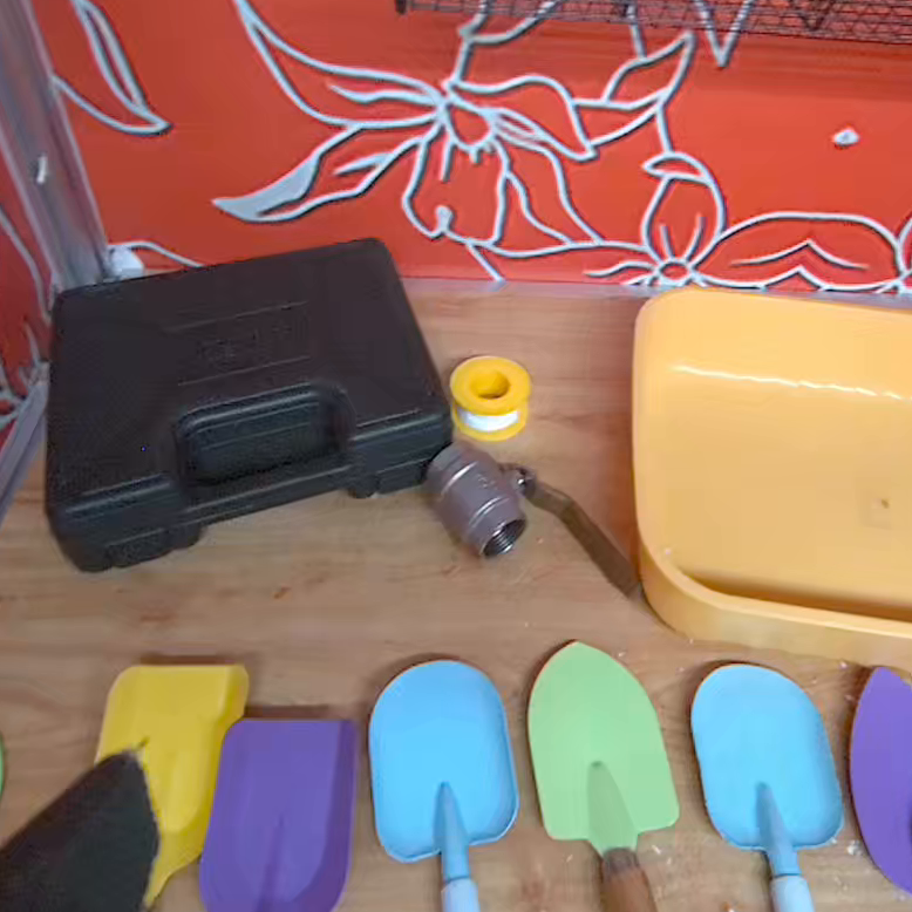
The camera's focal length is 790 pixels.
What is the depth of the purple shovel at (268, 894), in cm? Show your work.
True span ~ 6.3 cm
Opposite edges: (200, 890), (338, 899)
Span in pixels = sqrt((338 - 200)**2 + (899 - 890)**2) = 138 px
Depth = focal length * true span / span in pixels = 790 * 6.3 / 138 = 36.1 cm
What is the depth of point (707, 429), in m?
0.573
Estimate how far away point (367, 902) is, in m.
0.366
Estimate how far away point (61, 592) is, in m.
0.458
